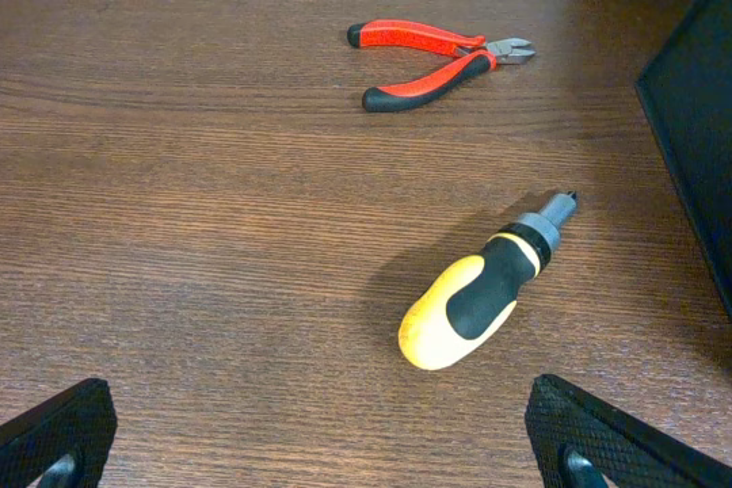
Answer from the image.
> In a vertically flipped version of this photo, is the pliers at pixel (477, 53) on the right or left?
Right.
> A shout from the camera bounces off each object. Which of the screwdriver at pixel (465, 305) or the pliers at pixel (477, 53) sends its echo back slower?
The pliers.
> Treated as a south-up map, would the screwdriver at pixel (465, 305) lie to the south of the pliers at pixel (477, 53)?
No.
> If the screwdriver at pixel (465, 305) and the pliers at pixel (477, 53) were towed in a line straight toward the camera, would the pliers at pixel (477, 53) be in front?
No.
